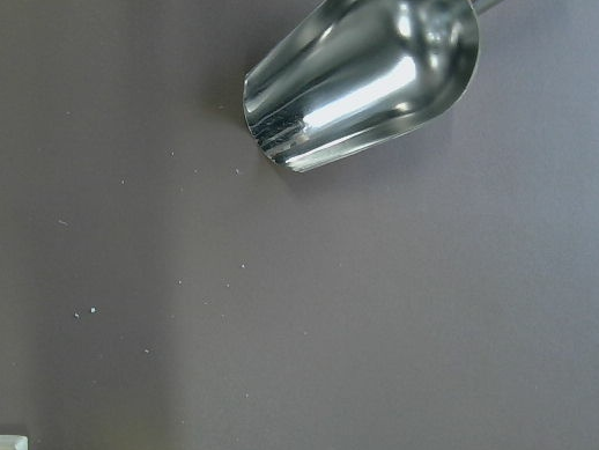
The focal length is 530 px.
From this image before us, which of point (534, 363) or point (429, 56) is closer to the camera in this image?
point (429, 56)

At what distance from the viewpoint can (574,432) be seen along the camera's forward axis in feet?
1.244

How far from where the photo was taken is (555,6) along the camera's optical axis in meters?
0.369

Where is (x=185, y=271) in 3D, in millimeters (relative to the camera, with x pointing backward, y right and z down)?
(-352, -76, 31)

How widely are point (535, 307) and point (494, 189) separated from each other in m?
0.086

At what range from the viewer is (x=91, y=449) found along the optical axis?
349 millimetres

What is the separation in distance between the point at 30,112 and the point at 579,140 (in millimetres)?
367

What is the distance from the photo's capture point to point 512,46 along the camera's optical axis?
1.205 feet

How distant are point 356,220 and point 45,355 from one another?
22.5 cm

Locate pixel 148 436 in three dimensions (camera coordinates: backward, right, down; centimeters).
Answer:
(-35.3, -10.1, 14.2)

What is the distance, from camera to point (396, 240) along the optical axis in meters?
0.364

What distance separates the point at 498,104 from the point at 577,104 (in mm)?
55

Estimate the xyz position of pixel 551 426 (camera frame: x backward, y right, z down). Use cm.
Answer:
(-37.7, 17.5, 14.0)

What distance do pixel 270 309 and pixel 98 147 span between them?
0.155 m

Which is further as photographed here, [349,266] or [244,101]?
[349,266]

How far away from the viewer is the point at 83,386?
1.141ft

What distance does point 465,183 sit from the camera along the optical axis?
0.367 metres

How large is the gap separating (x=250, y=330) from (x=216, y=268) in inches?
1.85

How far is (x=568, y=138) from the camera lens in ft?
1.222

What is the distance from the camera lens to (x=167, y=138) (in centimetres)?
34.8

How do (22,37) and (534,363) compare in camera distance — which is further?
(534,363)
